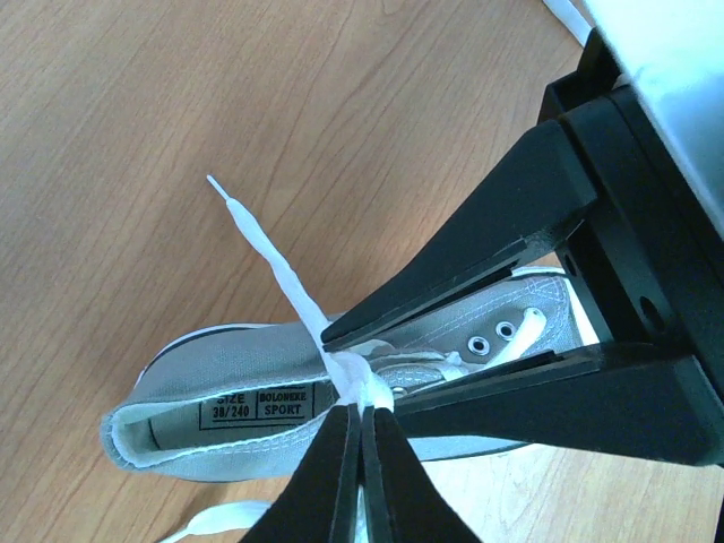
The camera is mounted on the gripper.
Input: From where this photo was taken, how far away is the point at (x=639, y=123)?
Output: 8.3 cm
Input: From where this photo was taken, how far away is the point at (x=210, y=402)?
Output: 18.8 cm
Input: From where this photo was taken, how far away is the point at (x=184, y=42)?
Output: 23.1 cm
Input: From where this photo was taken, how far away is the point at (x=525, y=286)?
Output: 20.1 cm
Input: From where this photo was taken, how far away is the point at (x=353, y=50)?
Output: 25.4 cm
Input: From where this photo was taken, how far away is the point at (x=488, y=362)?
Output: 17.7 cm
